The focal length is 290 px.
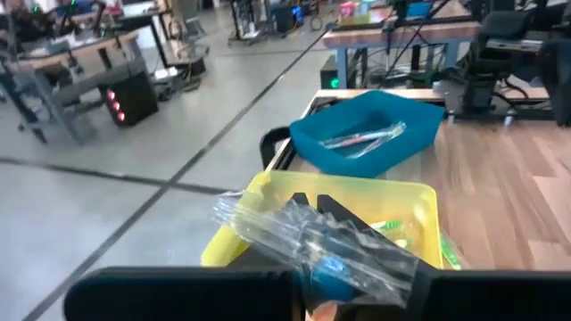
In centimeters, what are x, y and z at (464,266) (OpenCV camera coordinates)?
(21.4, 12.5, 34.5)

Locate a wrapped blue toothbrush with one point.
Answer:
[335, 266]

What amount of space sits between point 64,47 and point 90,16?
92.3 cm

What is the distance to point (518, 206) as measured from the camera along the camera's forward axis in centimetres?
41.2

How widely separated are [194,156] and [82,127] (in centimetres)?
182.3

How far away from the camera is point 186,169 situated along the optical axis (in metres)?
2.27

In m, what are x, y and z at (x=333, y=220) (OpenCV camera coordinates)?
(0.013, 0.017, 0.083)

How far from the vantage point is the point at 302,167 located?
56.5 centimetres

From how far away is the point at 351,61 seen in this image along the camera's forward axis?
191.8cm

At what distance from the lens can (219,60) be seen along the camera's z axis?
5.02 metres

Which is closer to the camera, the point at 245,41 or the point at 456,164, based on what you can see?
the point at 456,164

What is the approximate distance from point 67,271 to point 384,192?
1841 mm

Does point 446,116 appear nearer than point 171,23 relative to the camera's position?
Yes

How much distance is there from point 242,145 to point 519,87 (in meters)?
2.04

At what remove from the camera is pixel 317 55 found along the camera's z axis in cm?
450.6

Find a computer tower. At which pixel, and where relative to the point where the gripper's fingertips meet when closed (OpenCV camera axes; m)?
[129,94], offset (-1.688, -0.754, 2.947)

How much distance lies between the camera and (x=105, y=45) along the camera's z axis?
3.01 m

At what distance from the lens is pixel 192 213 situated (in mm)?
1822

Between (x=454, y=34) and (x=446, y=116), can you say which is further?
(x=454, y=34)
